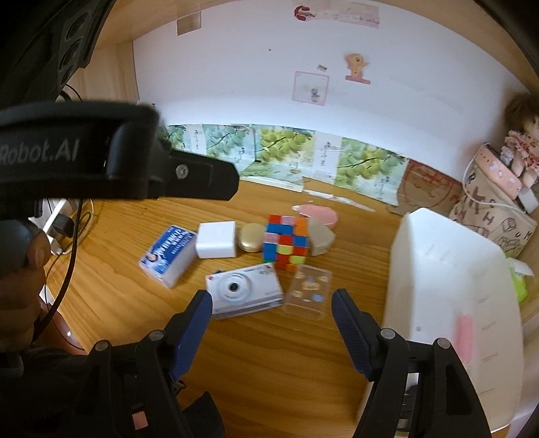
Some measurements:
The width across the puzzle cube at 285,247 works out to 6 cm.
